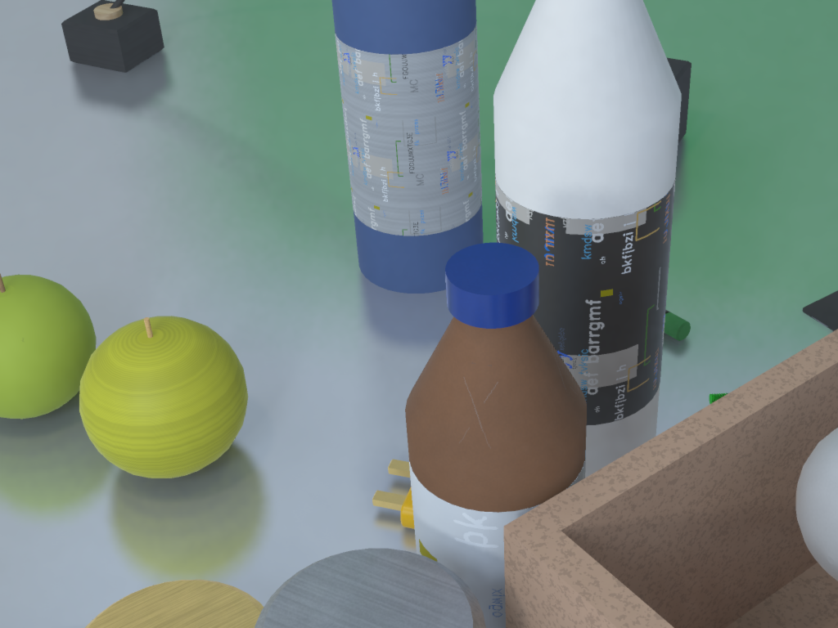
What is the distance between the camera and the surface at [628, 444]? Measure in centimeters. No need to be exact. Return JSON.
Answer:
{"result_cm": 58}
I'm trying to tell which is farther from the camera, the surface at [12, 558] or the bottle located at [490, 420]. Return JSON.
Answer:
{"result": "surface at [12, 558]"}
Distance of the surface at [106, 440] from the lens? Measure in centimeters. No need to be exact. Return JSON.
Answer:
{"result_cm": 57}
Out of the surface at [467, 190] and the surface at [309, 558], which is closer in? Return JSON.
Answer:
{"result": "surface at [309, 558]"}
What's the as-the-crow-flies distance from the bottle located at [490, 420] to the surface at [60, 390]? Measure in centimeters. No need to be exact. Return JSON.
Answer:
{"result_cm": 30}
The surface at [174, 603] — depth? Measure in centimeters. No need to be exact. Return JSON.
Answer:
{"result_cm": 50}
distance camera the surface at [60, 390]
Measure in centimeters. No need to be exact. Return JSON.
Answer:
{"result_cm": 63}
Give an estimate of the distance between the surface at [467, 190] and the surface at [12, 558]. Measure in centimeters. No need to be exact. Return JSON.
Answer:
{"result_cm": 31}
